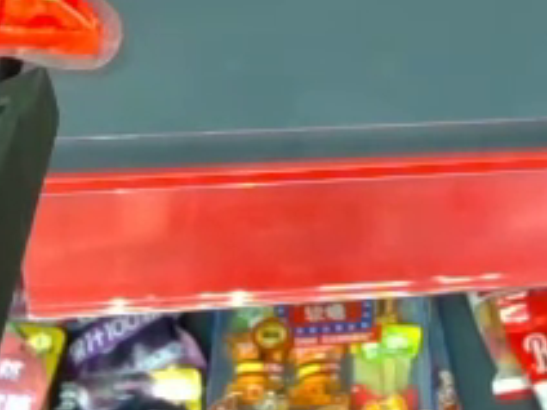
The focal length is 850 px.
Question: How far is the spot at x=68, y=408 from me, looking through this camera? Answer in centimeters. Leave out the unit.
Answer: 61.1

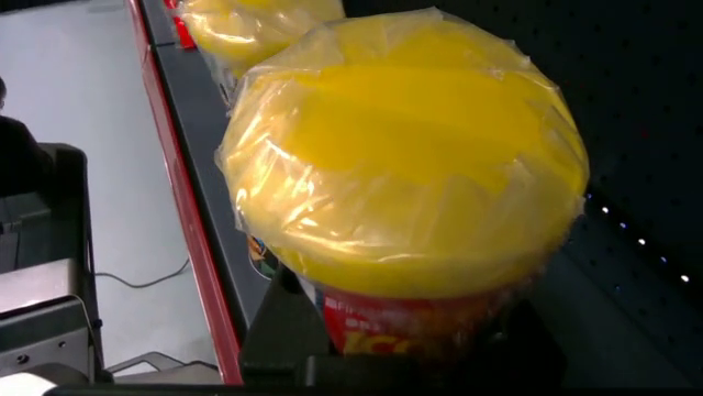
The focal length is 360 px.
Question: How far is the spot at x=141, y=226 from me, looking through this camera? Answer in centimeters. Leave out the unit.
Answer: 132.5

